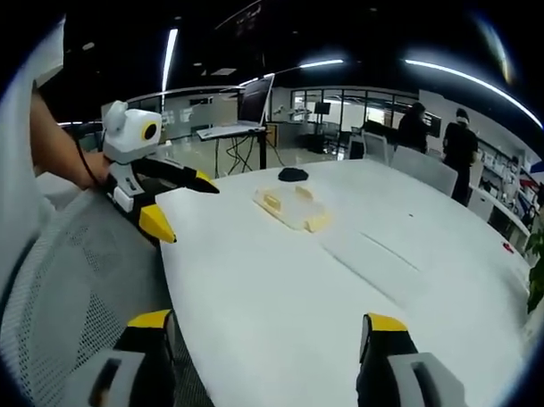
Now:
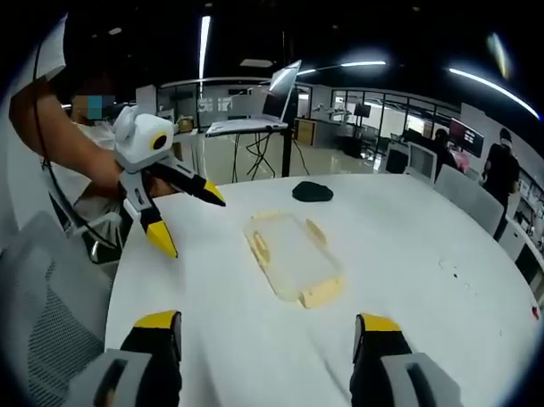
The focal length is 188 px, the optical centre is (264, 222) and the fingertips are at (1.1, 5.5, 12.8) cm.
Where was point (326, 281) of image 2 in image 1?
[320, 217]
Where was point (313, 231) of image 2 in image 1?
[301, 194]
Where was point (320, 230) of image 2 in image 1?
[307, 191]
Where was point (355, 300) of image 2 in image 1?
[344, 227]
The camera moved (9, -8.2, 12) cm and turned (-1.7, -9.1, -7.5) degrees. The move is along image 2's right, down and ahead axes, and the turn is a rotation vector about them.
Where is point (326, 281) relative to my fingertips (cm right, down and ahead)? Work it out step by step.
In image 1: (320, 217)
Lens distortion: too large to triangulate
Estimated depth ≈ 23.7 cm
Right of the camera ≈ 8.4 cm
Down from the camera ≈ 8.0 cm
Offset = (right, down, depth) - fingertips = (8.4, 8.0, 23.7) - (1.1, 5.5, 12.8) = (7.3, 2.5, 10.9) cm
Between the fingers? no
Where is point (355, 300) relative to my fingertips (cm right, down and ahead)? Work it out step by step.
In image 1: (344, 227)
Lens distortion: too large to triangulate
Estimated depth ≈ 21.5 cm
Right of the camera ≈ 12.2 cm
Down from the camera ≈ 10.4 cm
Offset = (right, down, depth) - fingertips = (12.2, 10.4, 21.5) - (1.1, 5.5, 12.8) = (11.1, 4.9, 8.7) cm
Between the fingers? no
